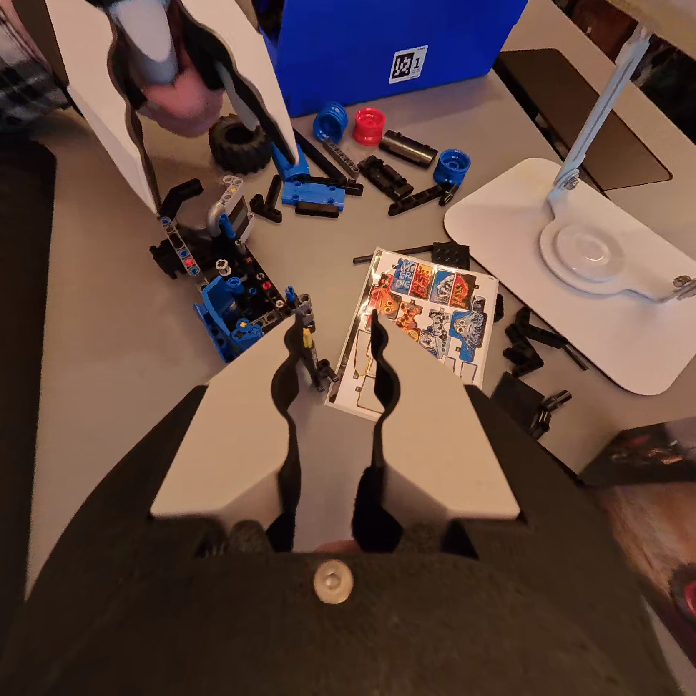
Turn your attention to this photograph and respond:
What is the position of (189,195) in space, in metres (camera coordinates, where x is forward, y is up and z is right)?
(0.243, 0.112, -0.117)

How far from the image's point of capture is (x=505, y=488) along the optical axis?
6.8cm

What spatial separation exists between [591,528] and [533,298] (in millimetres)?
262

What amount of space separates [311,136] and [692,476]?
0.389 metres

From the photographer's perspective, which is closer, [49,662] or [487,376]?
[49,662]

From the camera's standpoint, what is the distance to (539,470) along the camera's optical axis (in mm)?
72

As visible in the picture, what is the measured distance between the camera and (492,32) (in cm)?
37.2

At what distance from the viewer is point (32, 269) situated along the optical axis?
0.243 m

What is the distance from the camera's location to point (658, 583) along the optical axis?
0.192 meters

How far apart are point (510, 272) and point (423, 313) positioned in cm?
9.1

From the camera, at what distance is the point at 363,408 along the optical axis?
0.237 metres

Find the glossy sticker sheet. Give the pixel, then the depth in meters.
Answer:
(422, 321), 0.270 meters

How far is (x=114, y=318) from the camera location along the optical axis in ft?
0.803

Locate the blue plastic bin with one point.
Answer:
(392, 26)

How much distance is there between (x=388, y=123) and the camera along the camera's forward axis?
0.369 meters

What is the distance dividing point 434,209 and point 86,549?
339 millimetres

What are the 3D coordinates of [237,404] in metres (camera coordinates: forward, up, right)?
(0.085, -0.014, -0.028)

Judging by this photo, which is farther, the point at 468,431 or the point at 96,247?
the point at 96,247

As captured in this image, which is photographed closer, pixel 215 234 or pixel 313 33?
pixel 215 234
